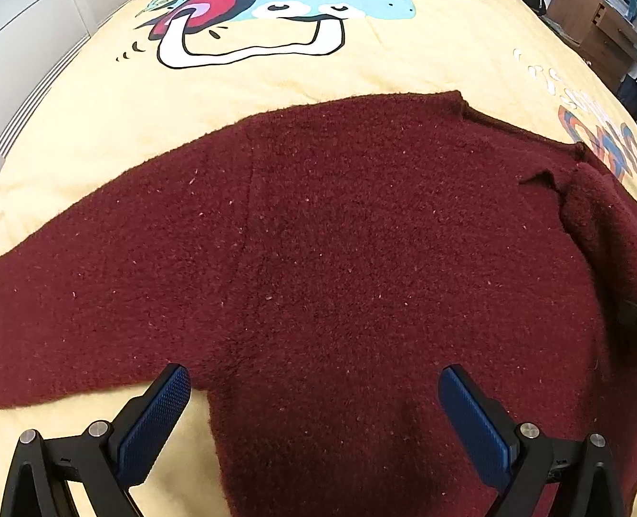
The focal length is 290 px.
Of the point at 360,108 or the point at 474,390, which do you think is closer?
the point at 474,390

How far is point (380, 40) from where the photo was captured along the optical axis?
28.0cm

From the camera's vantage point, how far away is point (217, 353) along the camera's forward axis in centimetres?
14.1

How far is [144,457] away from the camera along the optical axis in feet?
0.20

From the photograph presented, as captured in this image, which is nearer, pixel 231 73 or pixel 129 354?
pixel 129 354

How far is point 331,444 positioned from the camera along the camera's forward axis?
134mm

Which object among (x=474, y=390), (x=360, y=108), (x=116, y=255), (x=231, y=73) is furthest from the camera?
(x=231, y=73)

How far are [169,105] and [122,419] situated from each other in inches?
10.92

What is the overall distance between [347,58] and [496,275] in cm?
25.3

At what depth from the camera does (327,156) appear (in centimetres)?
18.9

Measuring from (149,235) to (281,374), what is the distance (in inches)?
4.78

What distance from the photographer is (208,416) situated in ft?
0.47

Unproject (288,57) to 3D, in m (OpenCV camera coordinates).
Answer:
(-0.030, -0.213, 0.258)

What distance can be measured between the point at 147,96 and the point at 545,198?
0.40 metres

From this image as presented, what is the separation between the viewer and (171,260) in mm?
164

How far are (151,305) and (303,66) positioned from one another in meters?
0.25

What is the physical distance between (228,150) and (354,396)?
0.17 meters

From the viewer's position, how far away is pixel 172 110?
9.10 inches

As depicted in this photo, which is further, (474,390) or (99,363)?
(99,363)

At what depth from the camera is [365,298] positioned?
0.528 ft

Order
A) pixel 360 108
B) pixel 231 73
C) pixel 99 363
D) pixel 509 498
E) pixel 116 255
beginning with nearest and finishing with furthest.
pixel 509 498
pixel 99 363
pixel 116 255
pixel 360 108
pixel 231 73

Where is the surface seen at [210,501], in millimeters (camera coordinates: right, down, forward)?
(-65, 144, 122)

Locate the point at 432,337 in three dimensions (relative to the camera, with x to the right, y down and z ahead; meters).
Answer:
(0.065, 0.044, 0.155)
